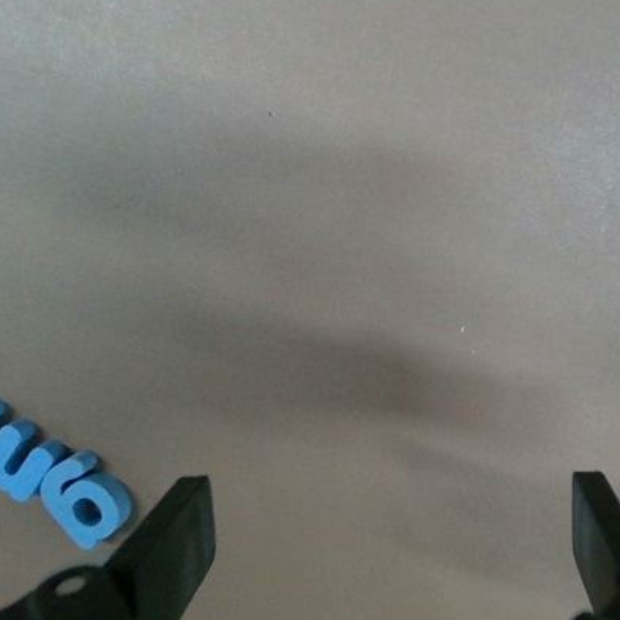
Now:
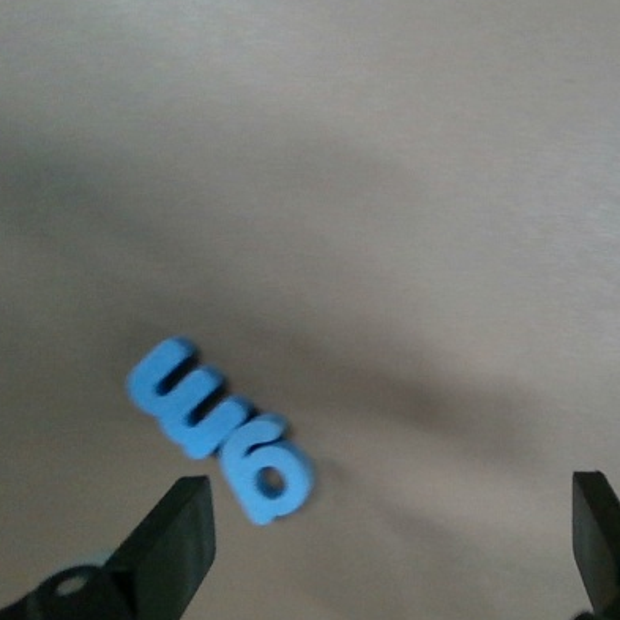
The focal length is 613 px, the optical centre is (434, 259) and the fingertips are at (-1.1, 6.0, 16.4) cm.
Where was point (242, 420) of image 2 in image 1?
[52, 462]
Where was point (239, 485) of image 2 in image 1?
[59, 517]
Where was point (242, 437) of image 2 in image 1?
[55, 477]
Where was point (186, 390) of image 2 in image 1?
out of view
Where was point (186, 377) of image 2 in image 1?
out of view
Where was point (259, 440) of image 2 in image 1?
[70, 477]
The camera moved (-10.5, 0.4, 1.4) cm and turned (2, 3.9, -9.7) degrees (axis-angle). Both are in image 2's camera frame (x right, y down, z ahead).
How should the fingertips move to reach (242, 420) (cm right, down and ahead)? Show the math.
Same point in image 1: (52, 462)
Lens distortion: small
Corrected for the turn = (52, 462) rotated by (-2, -3.9, 9.7) degrees = (-46, 421)
Shift in x = -46 − 242 = -288 px
Pixels from centre = -46 − 434 = -480 px
Depth = (focal length × move right − pixels from centre × move ahead) / shift = (613 × (-10.5) − (-480) × 1.4) / (-288) = (-6436.5 − (-672)) / (-288) = -5764.5 / (-288) = 20.0 cm
Right of the camera = (x − centre x) × depth / focal length = (242 − 434) × 20.0 / 613 = -6.3 cm
Down from the camera = (y − centre y) × depth / focal length = (420 − 259) × 20.0 / 613 = 5.3 cm
Offset = (right, down, depth) − fingertips = (-6.3, 5.3, 20.0) − (-1.1, 6.0, 16.4) = (-5.2, -0.7, 3.6) cm
Between the fingers? no
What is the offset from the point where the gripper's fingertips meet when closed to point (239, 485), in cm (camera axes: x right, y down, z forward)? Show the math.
Same point in image 1: (59, 517)
Lens distortion: small
Corrected for the turn = (59, 517) rotated by (-2, -3.9, 9.7) degrees = (-50, 481)
Shift in x = -50 − 239 = -289 px
Pixels from centre = -50 − 434 = -484 px
Depth = (focal length × move right − pixels from centre × move ahead) / shift = (613 × (-10.5) − (-484) × 1.4) / (-289) = (-6436.5 − (-677.6)) / (-289) = -5758.9 / (-289) = 19.9 cm
Right of the camera = (x − centre x) × depth / focal length = (239 − 434) × 19.9 / 613 = -6.3 cm
Down from the camera = (y − centre y) × depth / focal length = (485 − 259) × 19.9 / 613 = 7.3 cm
Offset = (right, down, depth) − fingertips = (-6.3, 7.3, 19.9) − (-1.1, 6.0, 16.4) = (-5.2, 1.3, 3.5) cm
Between the fingers? no
